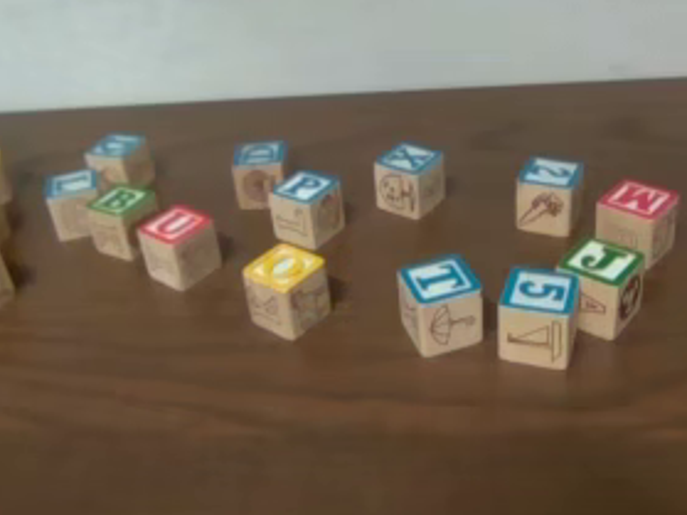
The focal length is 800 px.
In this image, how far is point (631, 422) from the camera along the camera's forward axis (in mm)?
316

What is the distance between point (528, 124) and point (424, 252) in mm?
162

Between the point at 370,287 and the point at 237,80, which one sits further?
the point at 237,80

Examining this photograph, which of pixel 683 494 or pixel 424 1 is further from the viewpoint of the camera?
pixel 424 1

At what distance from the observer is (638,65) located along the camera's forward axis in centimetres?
58.6

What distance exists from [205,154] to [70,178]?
0.106 m

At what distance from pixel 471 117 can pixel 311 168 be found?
0.124m

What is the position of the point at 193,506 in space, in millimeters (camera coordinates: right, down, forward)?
(-57, 94, 307)

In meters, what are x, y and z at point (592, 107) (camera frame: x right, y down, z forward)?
(0.172, -0.105, 0.549)

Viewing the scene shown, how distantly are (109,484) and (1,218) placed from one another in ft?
0.746

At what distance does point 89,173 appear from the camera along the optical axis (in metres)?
0.480

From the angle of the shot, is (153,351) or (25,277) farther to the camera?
(25,277)

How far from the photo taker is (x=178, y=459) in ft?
1.073

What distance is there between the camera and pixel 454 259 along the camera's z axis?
0.367m

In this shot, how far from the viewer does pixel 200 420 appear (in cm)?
34.4

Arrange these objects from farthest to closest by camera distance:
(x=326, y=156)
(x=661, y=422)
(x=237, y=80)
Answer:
(x=237, y=80) > (x=326, y=156) > (x=661, y=422)

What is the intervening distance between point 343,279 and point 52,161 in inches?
10.77

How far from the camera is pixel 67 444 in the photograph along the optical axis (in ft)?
1.117

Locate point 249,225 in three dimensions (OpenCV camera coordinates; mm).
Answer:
(-55, -19, 470)

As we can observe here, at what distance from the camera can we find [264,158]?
0.472 meters

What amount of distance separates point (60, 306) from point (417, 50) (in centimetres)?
32.7

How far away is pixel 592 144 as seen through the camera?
505 millimetres

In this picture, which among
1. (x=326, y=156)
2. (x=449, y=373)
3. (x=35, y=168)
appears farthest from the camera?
(x=35, y=168)
